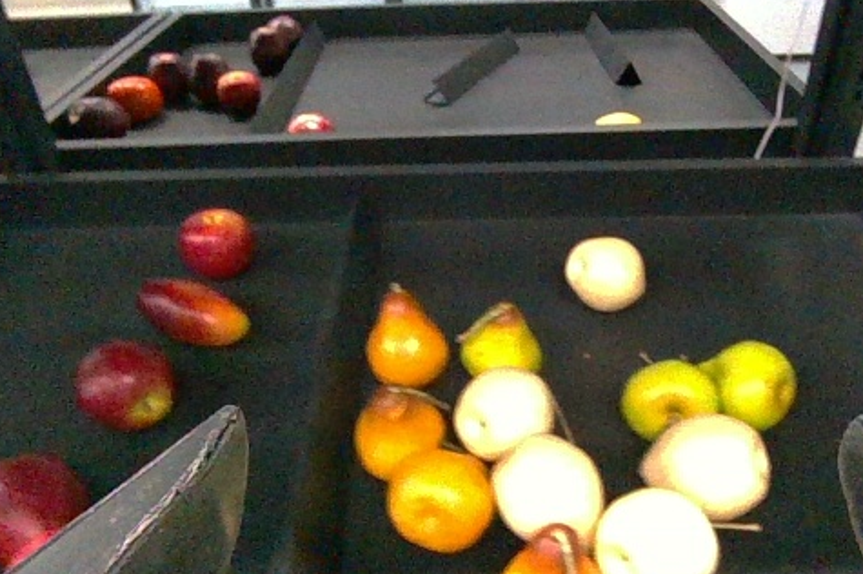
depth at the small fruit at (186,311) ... 73 cm
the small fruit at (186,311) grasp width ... 6 cm
